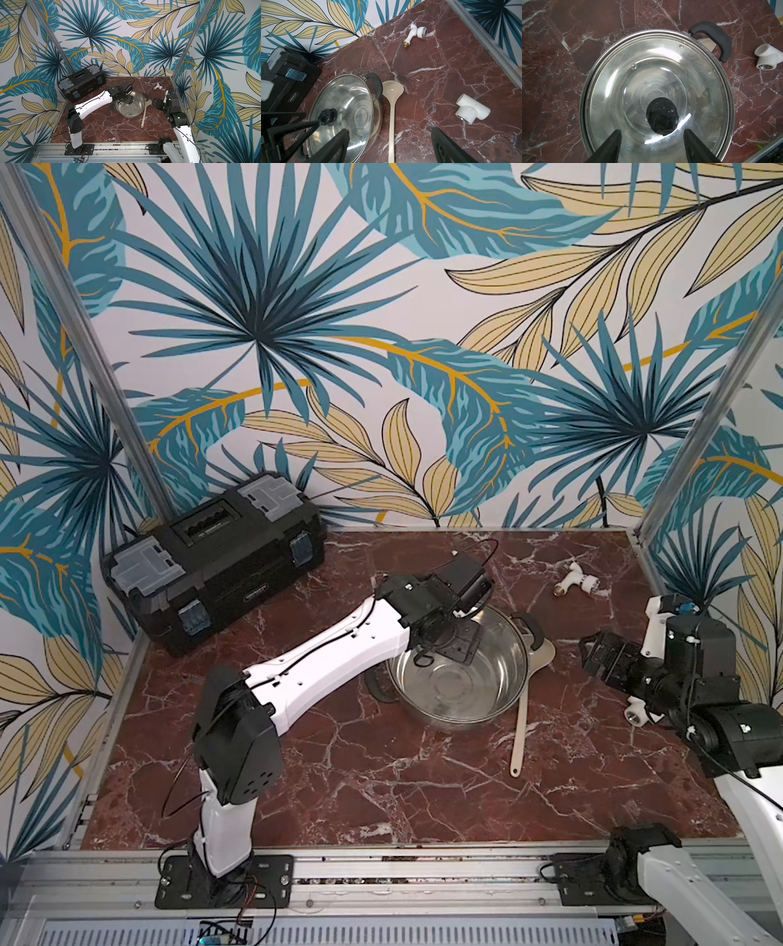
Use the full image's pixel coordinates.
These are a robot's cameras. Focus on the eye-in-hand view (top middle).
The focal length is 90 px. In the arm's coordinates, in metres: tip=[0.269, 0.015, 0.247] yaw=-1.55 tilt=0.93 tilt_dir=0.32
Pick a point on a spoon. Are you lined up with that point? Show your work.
Spoon: at (392, 112)
Going straight down, the gripper lands at: (416, 126)
Offset right in the picture ≈ -0.081 m
Offset up in the picture ≈ 0.041 m
Picture right, in the arm's axes = (cos(yaw), sin(yaw)) = (cos(-1.55), sin(-1.55)) = (0.021, -1.000)
Picture up, in the arm's axes = (-sin(yaw), cos(yaw)) = (1.000, 0.021)
Move = offset right × picture right + offset up × picture up = -0.081 × (0.021, -1.000) + 0.041 × (1.000, 0.021) = (0.039, 0.082) m
Goal = tip + move = (0.269, 0.015) + (0.039, 0.082) = (0.308, 0.097) m
Distance to move = √(0.039² + 0.082²) = 0.091 m
Lined up (within 0.02 m)? 0.091 ≥ 0.02, so no
